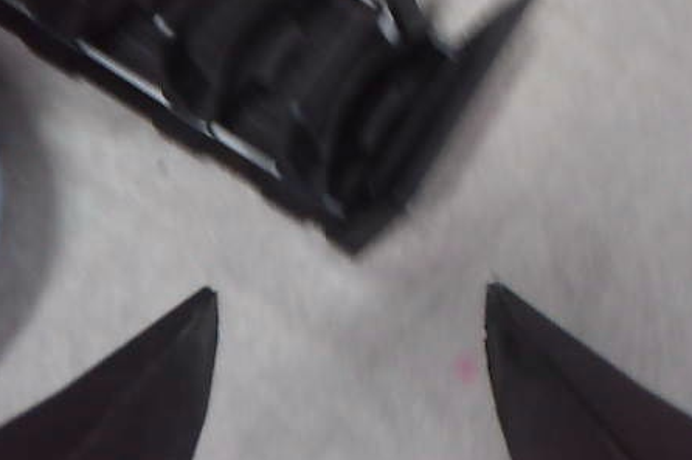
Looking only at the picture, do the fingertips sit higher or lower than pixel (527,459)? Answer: In the picture, the fingertips appear higher than pixel (527,459).
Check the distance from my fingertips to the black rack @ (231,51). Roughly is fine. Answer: Estimated at 195 mm.
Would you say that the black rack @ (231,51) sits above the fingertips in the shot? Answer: Yes.
